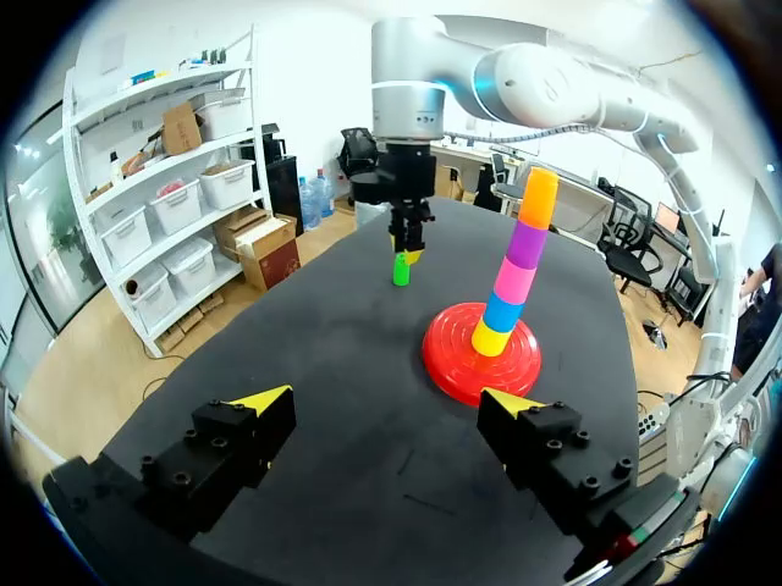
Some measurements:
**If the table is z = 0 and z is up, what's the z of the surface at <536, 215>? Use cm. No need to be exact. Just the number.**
21

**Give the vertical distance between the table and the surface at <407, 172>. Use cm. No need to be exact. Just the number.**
21

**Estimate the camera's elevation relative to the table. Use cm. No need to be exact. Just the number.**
28

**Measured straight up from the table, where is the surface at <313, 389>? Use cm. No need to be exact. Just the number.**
0

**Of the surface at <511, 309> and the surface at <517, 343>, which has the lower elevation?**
surface at <517, 343>

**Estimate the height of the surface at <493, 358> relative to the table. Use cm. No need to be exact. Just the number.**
3

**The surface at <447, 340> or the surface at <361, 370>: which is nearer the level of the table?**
surface at <361, 370>

